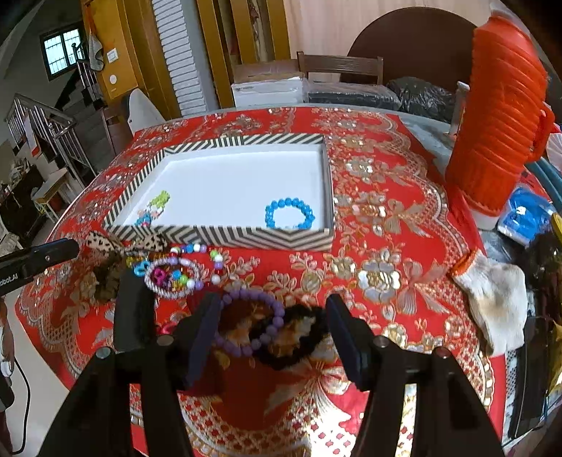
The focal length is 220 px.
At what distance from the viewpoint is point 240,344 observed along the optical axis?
17.6 centimetres

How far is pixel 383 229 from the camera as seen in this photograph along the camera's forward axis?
252 mm

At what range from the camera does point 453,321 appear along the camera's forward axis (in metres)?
0.162

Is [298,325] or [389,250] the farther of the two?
[389,250]

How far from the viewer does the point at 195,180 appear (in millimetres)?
356

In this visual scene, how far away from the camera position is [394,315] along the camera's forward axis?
0.179m

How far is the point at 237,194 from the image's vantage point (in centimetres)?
31.8

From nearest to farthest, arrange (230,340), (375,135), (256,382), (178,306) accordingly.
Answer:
(256,382)
(230,340)
(178,306)
(375,135)

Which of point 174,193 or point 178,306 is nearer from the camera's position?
point 178,306

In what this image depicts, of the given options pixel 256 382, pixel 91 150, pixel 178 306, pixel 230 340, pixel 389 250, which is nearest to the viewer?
pixel 256 382

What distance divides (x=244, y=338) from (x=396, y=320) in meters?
0.144

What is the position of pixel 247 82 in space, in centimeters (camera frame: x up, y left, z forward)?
(52.1, 11.3, 66.1)

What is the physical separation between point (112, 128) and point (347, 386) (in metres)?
1.646

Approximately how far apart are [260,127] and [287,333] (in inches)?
18.42

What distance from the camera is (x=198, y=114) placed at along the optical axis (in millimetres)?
673

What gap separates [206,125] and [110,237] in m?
0.434

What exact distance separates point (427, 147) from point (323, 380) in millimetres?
516

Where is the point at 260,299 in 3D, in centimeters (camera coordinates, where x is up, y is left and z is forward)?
(-6.7, 1.9, 20.0)

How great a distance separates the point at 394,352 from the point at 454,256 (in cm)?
23.0

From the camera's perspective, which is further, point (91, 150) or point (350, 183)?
point (91, 150)

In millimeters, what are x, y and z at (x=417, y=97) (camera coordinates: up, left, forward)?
(492, -512, 605)

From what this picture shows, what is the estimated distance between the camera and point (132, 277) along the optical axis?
19.6 cm

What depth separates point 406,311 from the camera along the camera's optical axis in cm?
18.0
